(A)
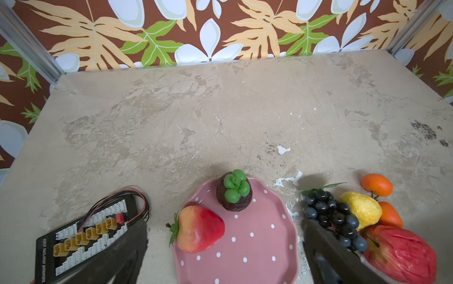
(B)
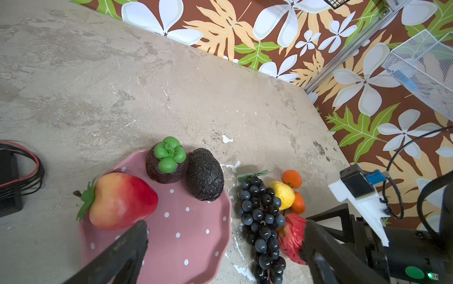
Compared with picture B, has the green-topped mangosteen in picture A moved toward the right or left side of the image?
Right.

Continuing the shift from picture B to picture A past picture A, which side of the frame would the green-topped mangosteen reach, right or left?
Right.

